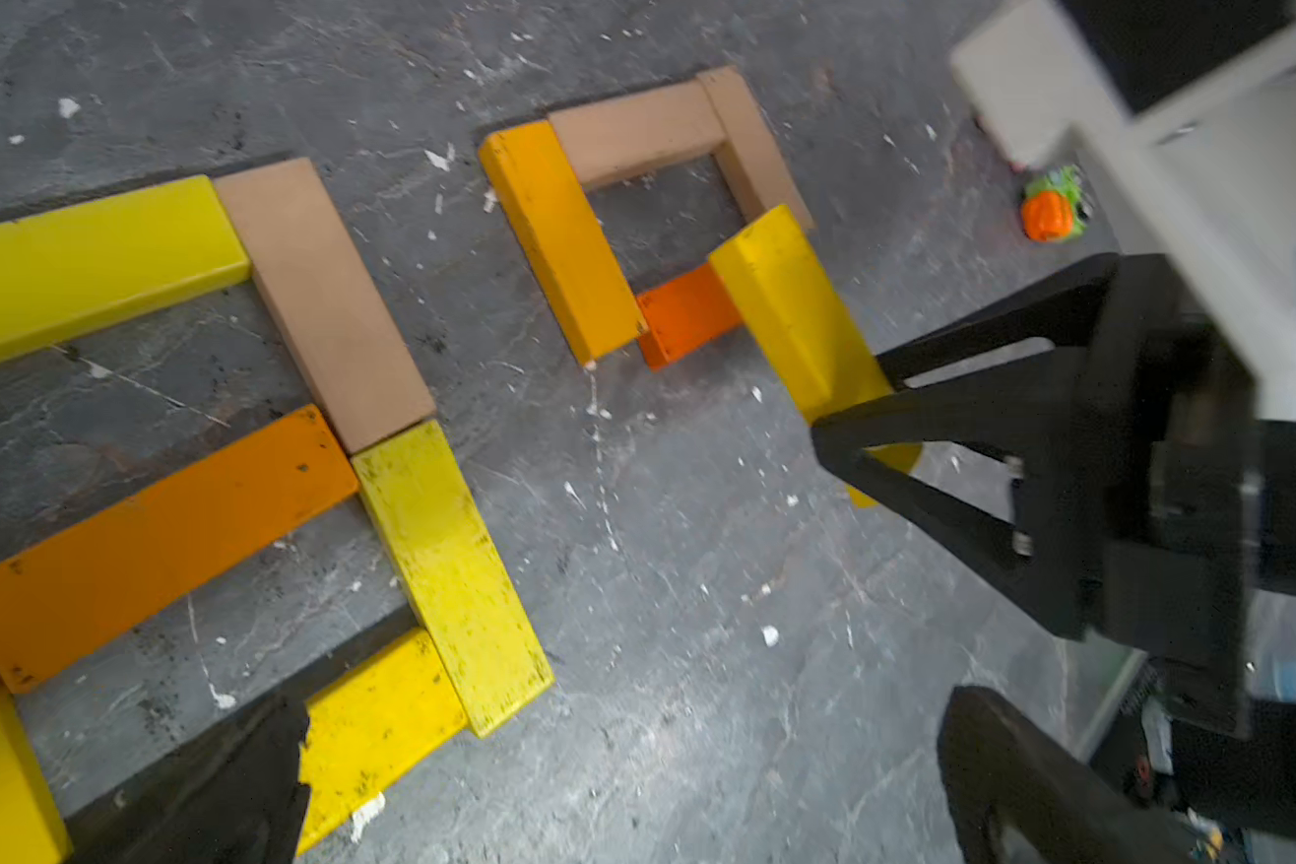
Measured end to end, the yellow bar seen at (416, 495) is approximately three inches.
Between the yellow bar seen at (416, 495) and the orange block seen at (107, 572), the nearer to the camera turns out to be the orange block.
